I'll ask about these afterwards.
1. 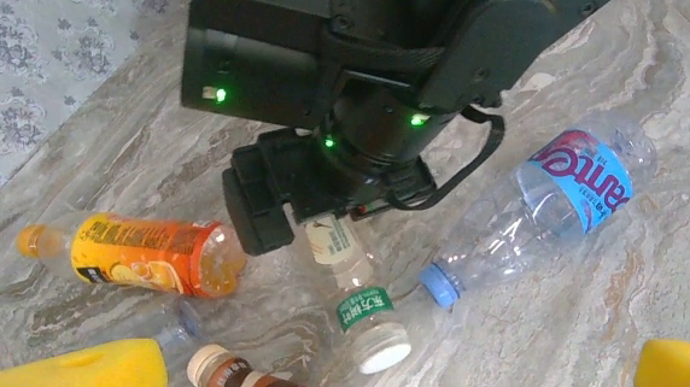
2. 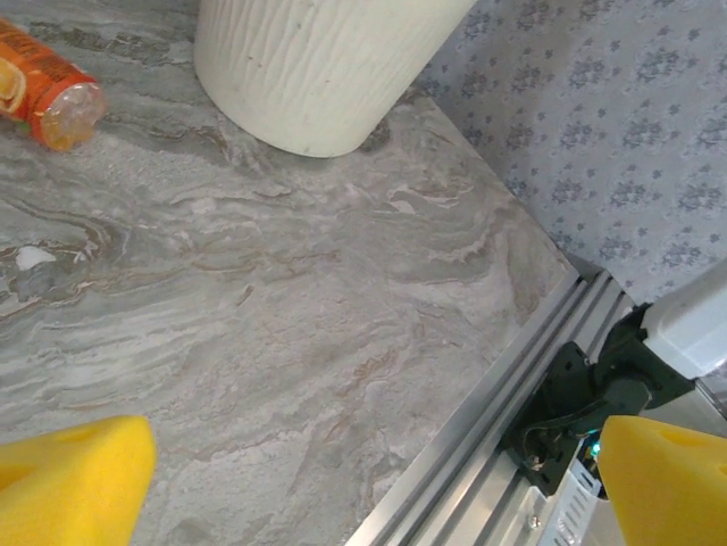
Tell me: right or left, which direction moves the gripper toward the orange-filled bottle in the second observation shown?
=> Left.
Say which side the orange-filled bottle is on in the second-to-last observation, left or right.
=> Left.
